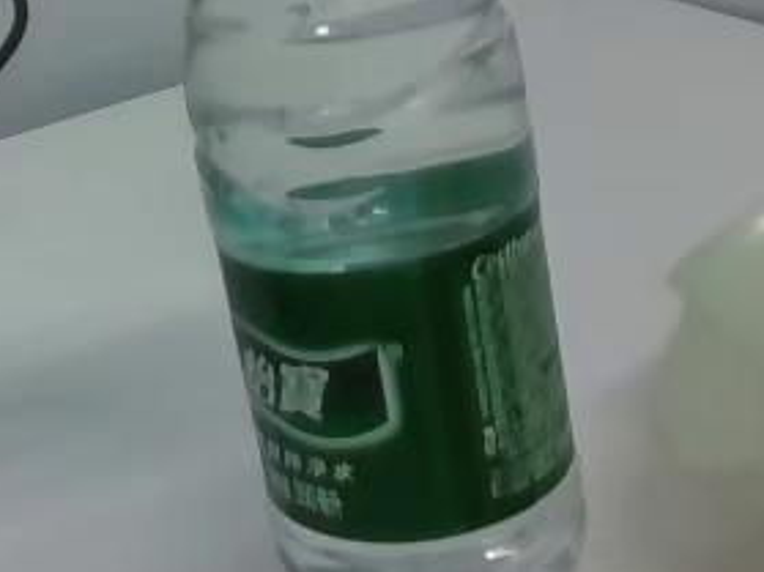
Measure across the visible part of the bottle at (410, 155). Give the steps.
Real size ≈ 5.8 cm
Edge pixels: (203, 192), (529, 135)
Size in the image = √((529 - 203)² + (192 - 135)²) = 331 px
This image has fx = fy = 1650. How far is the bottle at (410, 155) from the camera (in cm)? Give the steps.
Depth = focal length · real size / size in the image = 1650 · 5.8 / 331 = 28.9 cm
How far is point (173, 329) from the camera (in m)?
0.549
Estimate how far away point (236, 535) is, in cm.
42.7
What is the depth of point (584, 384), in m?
0.463
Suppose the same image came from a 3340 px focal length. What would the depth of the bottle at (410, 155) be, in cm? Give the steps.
Depth = focal length · real size / size in the image = 3340 · 5.8 / 331 = 58.5 cm
